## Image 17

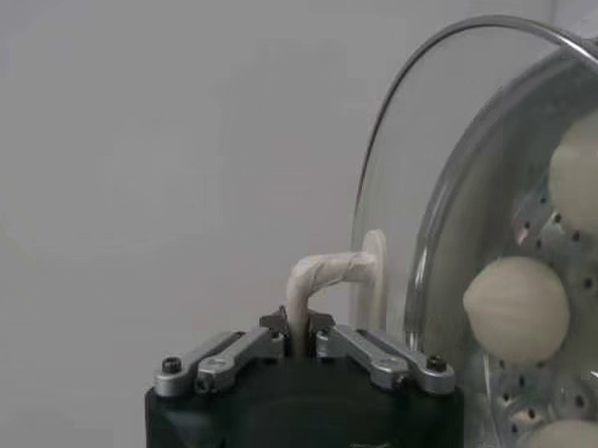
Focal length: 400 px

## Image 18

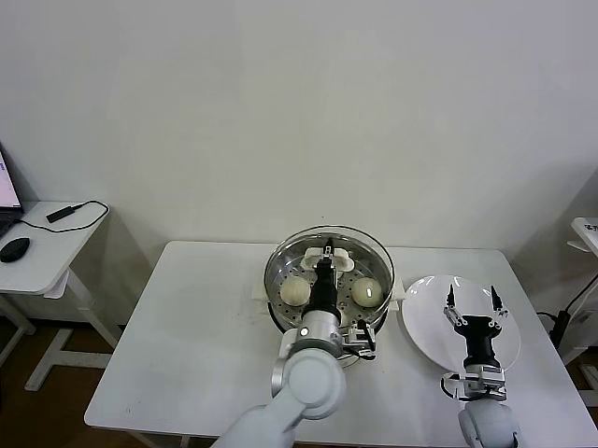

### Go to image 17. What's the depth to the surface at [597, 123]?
9 inches

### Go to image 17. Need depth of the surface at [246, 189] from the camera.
20 inches

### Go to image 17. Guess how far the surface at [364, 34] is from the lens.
20 inches

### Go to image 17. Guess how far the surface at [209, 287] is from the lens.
19 inches

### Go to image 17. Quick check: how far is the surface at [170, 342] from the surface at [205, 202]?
7 inches

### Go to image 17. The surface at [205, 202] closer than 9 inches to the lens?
no

